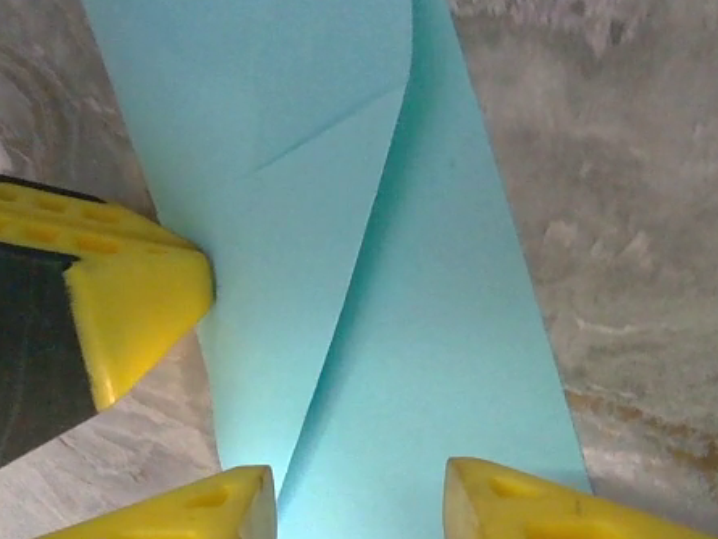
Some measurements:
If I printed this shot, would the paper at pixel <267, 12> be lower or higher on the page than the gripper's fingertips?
Higher.
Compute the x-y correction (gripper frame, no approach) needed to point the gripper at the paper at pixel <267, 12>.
Left: 0.019 m; up: 0.062 m.
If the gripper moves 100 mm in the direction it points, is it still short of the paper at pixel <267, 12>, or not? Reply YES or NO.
NO.
